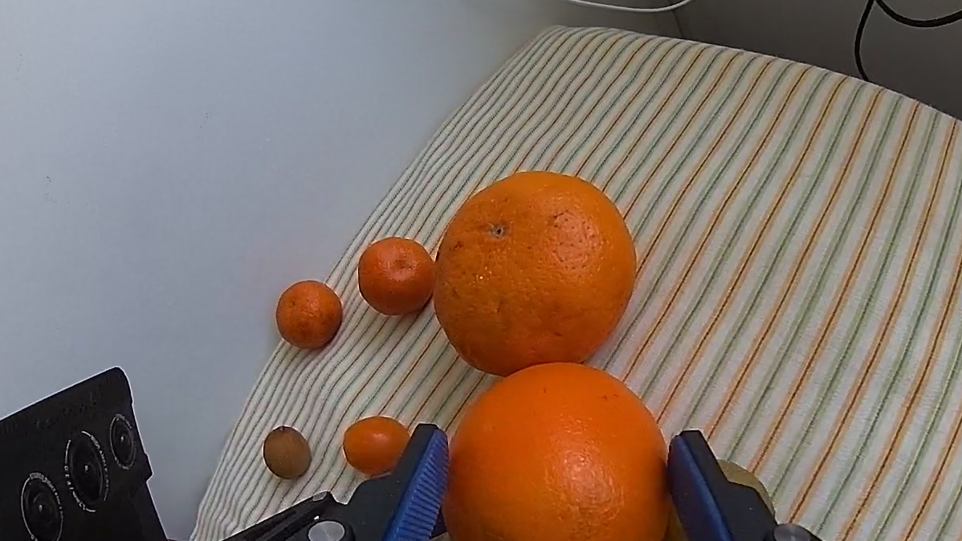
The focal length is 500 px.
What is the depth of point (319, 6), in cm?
20.7
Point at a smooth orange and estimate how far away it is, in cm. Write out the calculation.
Location: (395, 268)
Opposite edges: (395, 237), (395, 315)
Apparent size = 315 - 237 = 78 px
True size: about 3.6 cm
Depth = focal length * true size / apparent size = 500 * 3.6 / 78 = 23.1 cm
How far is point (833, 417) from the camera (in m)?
0.131
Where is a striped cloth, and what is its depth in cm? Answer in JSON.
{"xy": [935, 344], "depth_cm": 12.3}
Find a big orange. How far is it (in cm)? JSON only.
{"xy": [533, 279], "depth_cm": 14.5}
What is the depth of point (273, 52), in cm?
20.3
